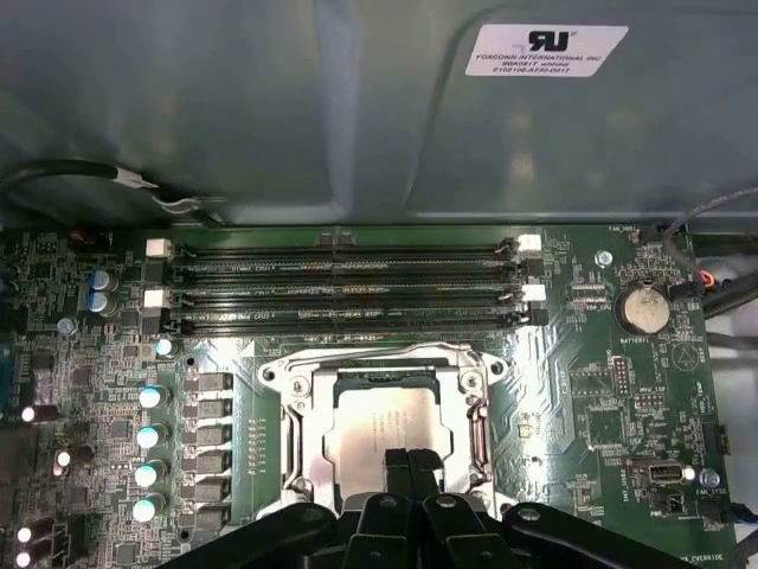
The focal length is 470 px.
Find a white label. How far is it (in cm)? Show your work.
Location: (527, 50)
Endpoints: (474, 49), (610, 51)
Size in pixels = sqrt((610 - 474)^2 + (51 - 49)^2) = 136 px
True size: about 2.9 cm
Depth = focal length * true size / size in pixels = 470 * 2.9 / 136 = 10.0 cm
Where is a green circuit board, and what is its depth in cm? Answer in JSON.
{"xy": [598, 403], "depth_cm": 19.7}
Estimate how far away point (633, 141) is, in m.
0.140
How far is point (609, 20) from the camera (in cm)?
9.1
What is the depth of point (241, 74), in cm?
10.9
